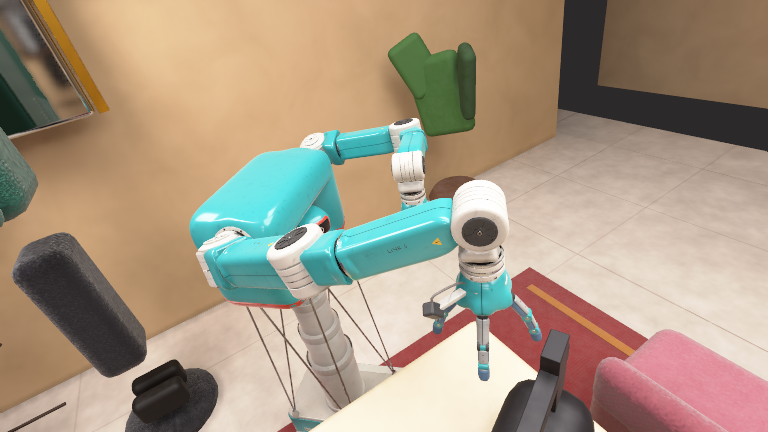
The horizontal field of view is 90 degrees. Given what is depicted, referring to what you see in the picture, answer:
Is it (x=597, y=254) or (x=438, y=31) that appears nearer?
(x=597, y=254)

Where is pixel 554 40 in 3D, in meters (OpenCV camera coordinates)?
(1.419, -1.461, 3.223)

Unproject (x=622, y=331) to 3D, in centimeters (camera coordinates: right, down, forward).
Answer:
(114.1, 55.3, 185.3)

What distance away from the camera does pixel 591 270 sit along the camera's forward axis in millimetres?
2229

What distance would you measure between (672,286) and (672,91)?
2.981 meters

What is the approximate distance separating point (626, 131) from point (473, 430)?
362.4cm

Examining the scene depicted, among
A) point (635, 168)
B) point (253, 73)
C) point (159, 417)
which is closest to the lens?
point (159, 417)

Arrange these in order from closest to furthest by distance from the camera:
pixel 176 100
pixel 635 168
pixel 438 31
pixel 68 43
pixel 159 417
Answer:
pixel 68 43, pixel 159 417, pixel 176 100, pixel 438 31, pixel 635 168

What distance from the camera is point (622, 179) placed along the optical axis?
2932 mm

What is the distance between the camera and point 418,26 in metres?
2.532

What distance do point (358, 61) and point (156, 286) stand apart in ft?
6.011

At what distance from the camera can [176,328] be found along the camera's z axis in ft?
8.039

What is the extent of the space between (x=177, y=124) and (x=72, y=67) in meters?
0.469

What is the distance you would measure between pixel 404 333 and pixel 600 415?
3.491 feet

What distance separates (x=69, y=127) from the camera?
5.935 ft

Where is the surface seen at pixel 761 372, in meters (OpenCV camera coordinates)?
(1.559, 0.646, 1.599)

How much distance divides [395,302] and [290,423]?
33.27 inches

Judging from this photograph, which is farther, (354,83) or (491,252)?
(354,83)

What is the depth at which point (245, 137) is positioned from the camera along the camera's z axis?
2239 millimetres

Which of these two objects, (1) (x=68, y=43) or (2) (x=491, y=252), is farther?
(1) (x=68, y=43)

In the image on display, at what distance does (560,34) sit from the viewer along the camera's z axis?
323.2 centimetres

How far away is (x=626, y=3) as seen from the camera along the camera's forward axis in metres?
4.041

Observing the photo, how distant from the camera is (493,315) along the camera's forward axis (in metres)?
2.069
